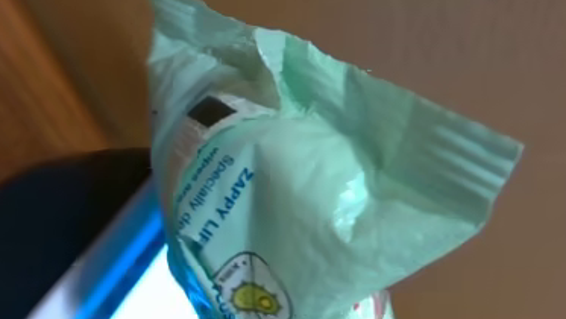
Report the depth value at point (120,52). It's 19.4 centimeters away.
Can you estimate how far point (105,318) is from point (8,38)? Looks like 12.2 centimeters.
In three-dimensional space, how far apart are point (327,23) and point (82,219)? It's about 10.3 centimeters.
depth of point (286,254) Looks like 7.5 centimeters.
